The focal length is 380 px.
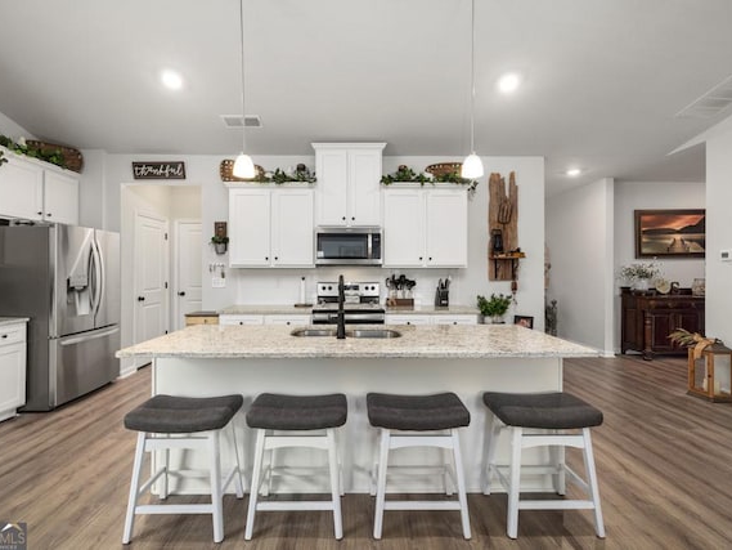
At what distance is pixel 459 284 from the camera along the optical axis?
470cm

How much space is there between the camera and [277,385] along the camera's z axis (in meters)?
2.15

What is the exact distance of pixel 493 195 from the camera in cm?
469

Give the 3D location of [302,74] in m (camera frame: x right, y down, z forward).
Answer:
(-0.56, -1.78, 3.37)

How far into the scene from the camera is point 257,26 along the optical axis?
2.92 meters

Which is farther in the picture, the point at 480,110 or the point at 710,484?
the point at 480,110

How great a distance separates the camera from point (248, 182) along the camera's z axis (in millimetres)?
4174

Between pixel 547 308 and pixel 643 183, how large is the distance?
2.41m

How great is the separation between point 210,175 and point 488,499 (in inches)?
171

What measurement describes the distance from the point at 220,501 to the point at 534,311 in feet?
13.4

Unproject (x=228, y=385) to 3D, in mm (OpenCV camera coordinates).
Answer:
(-781, 626, 2139)

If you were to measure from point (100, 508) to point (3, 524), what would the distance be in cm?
42

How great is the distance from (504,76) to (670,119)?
6.82ft

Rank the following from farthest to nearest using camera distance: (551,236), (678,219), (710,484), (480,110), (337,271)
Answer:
(551,236)
(678,219)
(337,271)
(480,110)
(710,484)

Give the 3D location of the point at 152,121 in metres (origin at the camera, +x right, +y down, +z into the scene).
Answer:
(-2.25, -1.61, 3.95)

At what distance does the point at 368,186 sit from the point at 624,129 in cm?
289

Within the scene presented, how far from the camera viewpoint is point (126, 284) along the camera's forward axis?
461cm

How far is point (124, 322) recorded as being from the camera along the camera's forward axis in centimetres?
455

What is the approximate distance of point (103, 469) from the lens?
2.43 m

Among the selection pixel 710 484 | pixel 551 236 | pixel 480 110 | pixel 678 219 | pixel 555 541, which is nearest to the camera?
pixel 555 541

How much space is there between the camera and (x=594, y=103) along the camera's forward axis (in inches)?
150

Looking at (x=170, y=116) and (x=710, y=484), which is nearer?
(x=710, y=484)

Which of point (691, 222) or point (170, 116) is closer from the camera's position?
point (170, 116)
